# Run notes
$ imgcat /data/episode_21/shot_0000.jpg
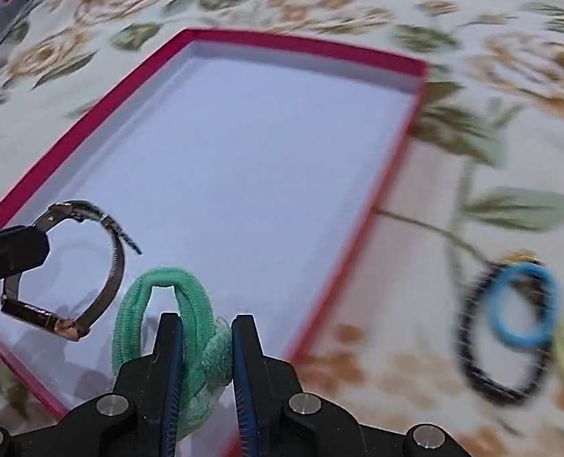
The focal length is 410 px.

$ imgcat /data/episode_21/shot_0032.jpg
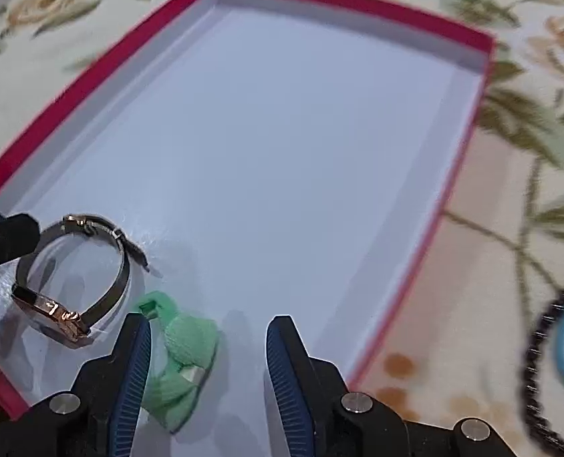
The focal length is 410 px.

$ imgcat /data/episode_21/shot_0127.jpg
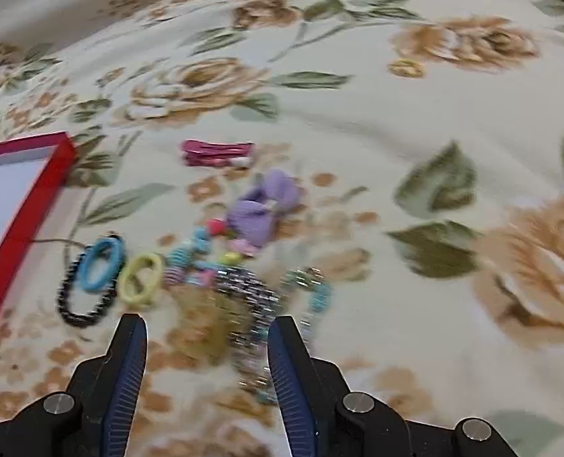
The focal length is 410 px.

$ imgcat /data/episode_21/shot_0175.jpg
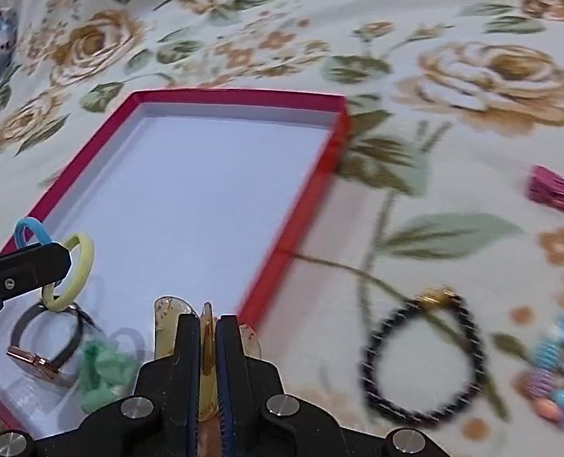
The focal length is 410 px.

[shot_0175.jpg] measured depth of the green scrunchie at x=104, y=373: 0.204m.
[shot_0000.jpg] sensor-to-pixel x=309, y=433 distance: 0.071m.
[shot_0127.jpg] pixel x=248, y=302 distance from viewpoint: 0.217m.
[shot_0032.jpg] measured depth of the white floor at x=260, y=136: 0.210m.
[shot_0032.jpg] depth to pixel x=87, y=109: 0.229m.
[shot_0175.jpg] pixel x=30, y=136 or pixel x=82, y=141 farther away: Pixel x=30, y=136.
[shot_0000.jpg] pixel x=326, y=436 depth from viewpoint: 0.069m.
